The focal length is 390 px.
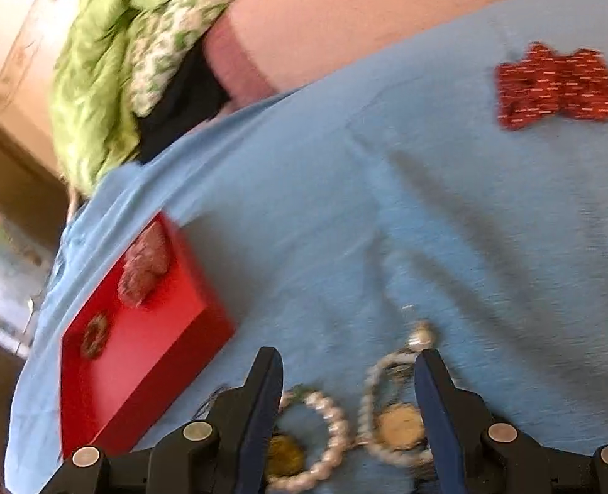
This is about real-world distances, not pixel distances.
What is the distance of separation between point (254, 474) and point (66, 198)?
1.39m

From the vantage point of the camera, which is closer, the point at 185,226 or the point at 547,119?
the point at 547,119

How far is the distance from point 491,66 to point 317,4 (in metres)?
0.29

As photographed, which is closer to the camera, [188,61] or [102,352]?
[102,352]

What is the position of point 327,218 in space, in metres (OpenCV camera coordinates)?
(0.018, -0.022, 0.303)

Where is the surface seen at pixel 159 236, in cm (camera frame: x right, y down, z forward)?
(-17.1, -1.4, 43.5)

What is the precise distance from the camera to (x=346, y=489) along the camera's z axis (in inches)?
6.43

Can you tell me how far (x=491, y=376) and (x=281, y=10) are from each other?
21.18 inches

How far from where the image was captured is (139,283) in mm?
402

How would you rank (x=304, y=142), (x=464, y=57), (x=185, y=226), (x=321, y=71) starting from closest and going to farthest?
1. (x=464, y=57)
2. (x=304, y=142)
3. (x=185, y=226)
4. (x=321, y=71)

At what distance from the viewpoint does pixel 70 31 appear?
0.68 m

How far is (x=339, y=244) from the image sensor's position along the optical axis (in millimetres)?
277

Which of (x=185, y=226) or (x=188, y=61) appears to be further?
(x=188, y=61)

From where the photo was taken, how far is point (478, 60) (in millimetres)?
308

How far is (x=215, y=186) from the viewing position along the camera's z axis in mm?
485

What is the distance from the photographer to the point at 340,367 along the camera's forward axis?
0.703ft

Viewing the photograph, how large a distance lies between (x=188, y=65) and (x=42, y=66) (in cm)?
70.6

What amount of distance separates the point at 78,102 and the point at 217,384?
69.0 cm

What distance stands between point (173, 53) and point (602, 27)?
61.6 centimetres

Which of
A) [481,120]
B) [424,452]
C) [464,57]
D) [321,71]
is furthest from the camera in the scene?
[321,71]

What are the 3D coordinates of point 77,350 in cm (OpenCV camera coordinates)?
(-31.8, 13.9, 45.6)

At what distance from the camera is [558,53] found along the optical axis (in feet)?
0.81

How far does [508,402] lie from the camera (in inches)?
5.59
